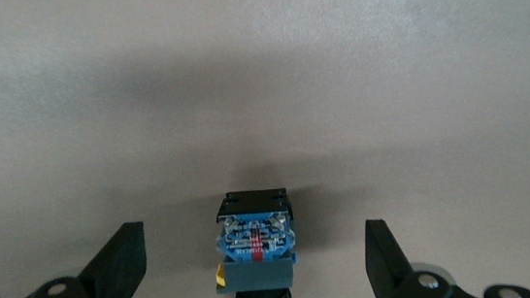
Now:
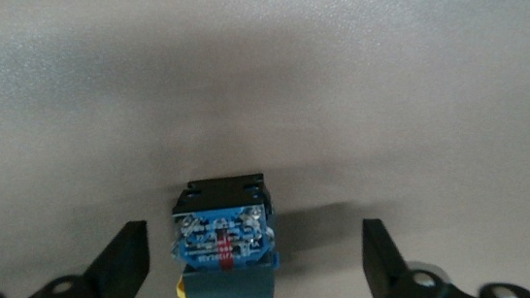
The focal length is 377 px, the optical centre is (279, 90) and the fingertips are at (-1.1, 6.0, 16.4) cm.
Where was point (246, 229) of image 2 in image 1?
[273, 229]
